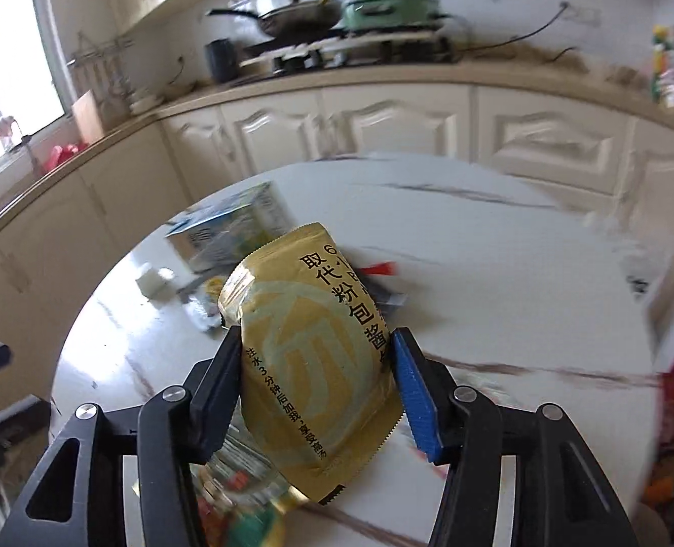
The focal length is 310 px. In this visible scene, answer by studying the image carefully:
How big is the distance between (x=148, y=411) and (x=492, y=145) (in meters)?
0.809

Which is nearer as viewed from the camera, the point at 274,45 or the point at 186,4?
the point at 274,45

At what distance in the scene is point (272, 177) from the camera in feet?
1.459

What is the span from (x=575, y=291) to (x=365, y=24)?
2.692 ft

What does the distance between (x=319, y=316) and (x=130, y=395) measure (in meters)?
0.205

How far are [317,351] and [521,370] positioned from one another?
154 millimetres

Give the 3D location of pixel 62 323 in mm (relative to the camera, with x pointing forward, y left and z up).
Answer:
(865, 1066, -224)

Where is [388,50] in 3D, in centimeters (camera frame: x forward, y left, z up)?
(83.8, -18.7, 73.2)

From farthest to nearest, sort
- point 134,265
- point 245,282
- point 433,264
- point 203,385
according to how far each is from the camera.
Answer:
point 134,265 → point 433,264 → point 245,282 → point 203,385

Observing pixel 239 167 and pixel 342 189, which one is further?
pixel 239 167

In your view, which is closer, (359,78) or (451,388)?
(451,388)

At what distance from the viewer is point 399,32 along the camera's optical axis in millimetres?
646

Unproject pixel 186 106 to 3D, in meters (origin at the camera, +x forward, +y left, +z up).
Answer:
(0.964, 0.567, 0.630)

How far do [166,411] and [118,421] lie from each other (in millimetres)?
17

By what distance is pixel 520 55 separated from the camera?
2.585 feet

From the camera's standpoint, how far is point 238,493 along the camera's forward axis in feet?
0.456

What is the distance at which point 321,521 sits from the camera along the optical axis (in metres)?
0.129

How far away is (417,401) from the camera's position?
0.274 feet

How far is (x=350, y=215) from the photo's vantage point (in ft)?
1.101

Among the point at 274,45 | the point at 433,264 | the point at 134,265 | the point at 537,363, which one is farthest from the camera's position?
the point at 274,45

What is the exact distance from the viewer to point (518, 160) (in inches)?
25.47

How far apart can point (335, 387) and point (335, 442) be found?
0.065 feet

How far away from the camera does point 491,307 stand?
0.216 metres
